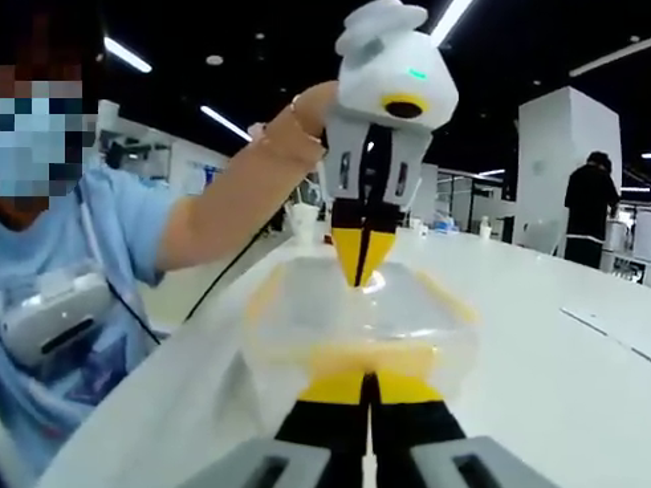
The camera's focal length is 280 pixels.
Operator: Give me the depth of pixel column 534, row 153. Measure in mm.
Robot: The depth is 2580 mm.
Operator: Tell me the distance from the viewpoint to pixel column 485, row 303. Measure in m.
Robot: I'd say 0.399 m.
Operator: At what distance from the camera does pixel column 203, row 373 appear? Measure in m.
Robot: It's 0.202 m away.
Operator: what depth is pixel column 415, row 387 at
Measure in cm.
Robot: Close to 8.8 cm.
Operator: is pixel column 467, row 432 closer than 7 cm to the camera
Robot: no
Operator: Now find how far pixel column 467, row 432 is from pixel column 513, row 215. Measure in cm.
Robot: About 379.9 cm apart.
